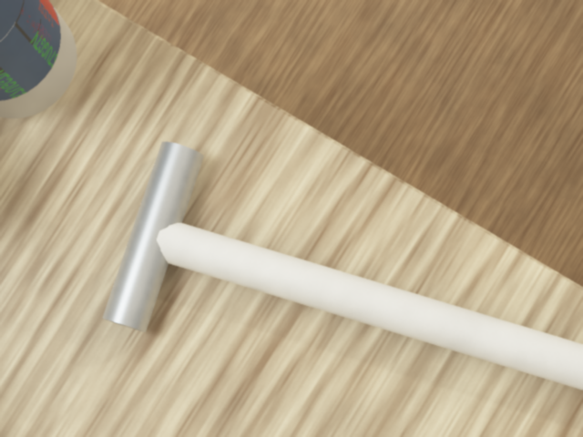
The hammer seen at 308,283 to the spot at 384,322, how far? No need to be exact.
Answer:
Somewhere around 5 cm.
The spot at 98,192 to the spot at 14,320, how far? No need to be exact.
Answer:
Somewhere around 9 cm.
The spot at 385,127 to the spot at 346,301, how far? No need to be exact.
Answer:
Somewhere around 84 cm.
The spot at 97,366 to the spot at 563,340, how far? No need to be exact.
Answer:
Somewhere around 27 cm.
